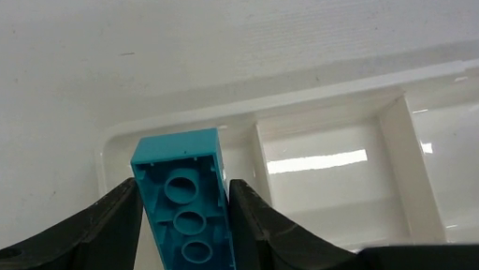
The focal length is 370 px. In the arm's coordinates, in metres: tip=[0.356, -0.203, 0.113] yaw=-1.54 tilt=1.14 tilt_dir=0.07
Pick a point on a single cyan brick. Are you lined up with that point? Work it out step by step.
Single cyan brick: at (185, 215)
Going straight down, the gripper lands at: (190, 186)
Error right in the picture: about -0.002 m
Error up in the picture: about -0.012 m
Picture right, in the arm's axes = (cos(yaw), sin(yaw)) = (cos(-1.54), sin(-1.54)) = (0.031, -1.000)
Picture up, in the arm's axes = (-sin(yaw), cos(yaw)) = (1.000, 0.031)
Move = error right * picture right + error up * picture up = -0.002 * (0.031, -1.000) + (-0.012) * (1.000, 0.031) = (-0.012, 0.002) m
Target = tip + move = (0.356, -0.203) + (-0.012, 0.002) = (0.344, -0.201) m
Length of the move = sqrt((-0.012)^2 + 0.002^2) = 0.012 m
Lined up (within 0.02 m)? 0.012 < 0.02, so yes
